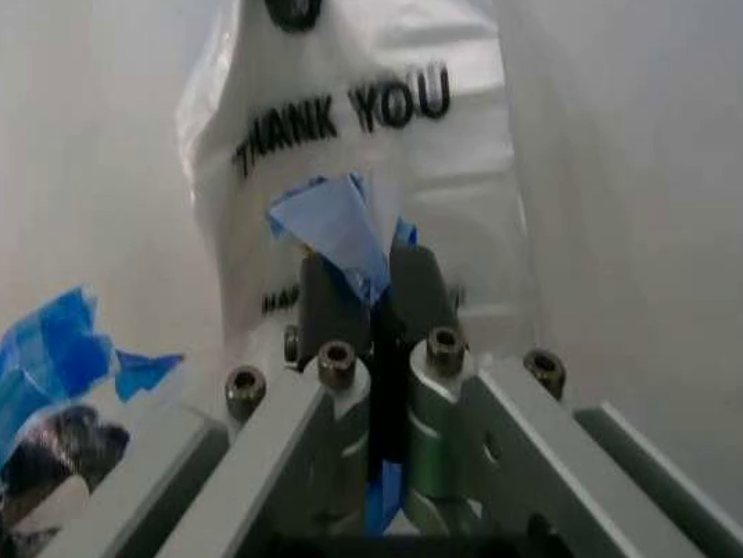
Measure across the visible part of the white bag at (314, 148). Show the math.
True span ≈ 26.8 cm
Opposite edges: (183, 167), (507, 122)
Span in the image = √((507 − 183)² + (167 − 122)²) = 327 px
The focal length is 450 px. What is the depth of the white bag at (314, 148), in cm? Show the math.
Distance from the camera = focal length × true span / span in the image = 450 × 26.8 / 327 = 36.9 cm
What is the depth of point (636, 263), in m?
0.401
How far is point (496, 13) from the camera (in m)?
0.376
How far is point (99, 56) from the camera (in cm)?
49.3
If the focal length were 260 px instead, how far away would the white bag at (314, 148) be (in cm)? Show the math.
Distance from the camera = focal length × true span / span in the image = 260 × 26.8 / 327 = 21.3 cm
